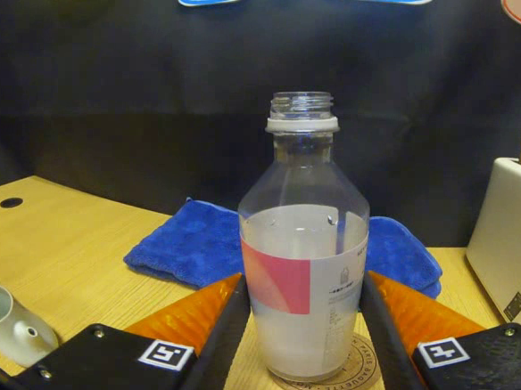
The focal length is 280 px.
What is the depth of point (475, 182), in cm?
35.4
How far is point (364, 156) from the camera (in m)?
0.359
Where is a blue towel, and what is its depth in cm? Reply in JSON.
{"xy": [187, 253], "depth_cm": 28.0}
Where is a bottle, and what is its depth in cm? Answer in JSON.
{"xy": [302, 210], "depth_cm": 10.3}
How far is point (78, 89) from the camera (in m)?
0.362
